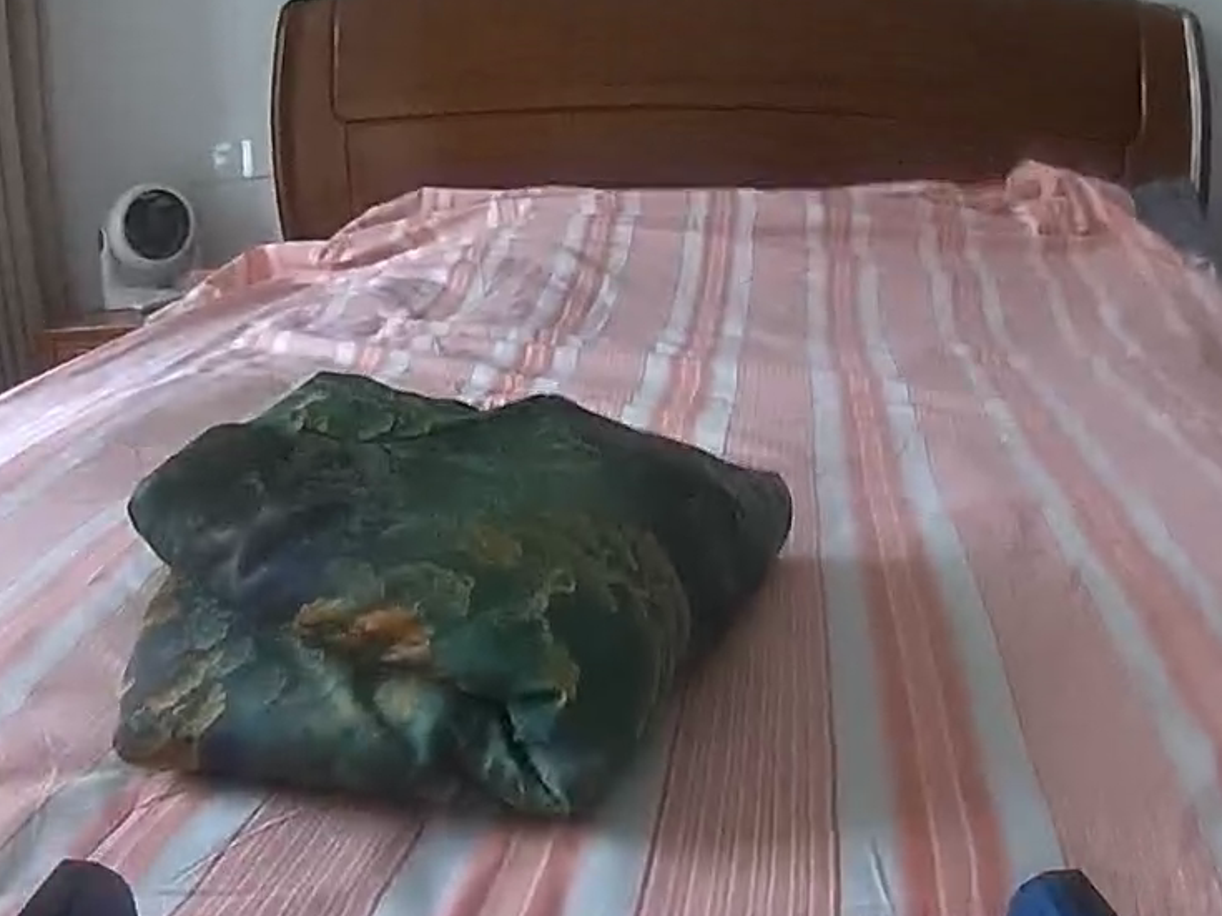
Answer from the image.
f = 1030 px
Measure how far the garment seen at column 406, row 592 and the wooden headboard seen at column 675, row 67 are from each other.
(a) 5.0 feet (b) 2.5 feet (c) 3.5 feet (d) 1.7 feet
a
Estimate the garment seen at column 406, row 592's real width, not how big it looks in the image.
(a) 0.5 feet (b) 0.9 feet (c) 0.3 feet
b
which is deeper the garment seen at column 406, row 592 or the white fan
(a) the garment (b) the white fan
b
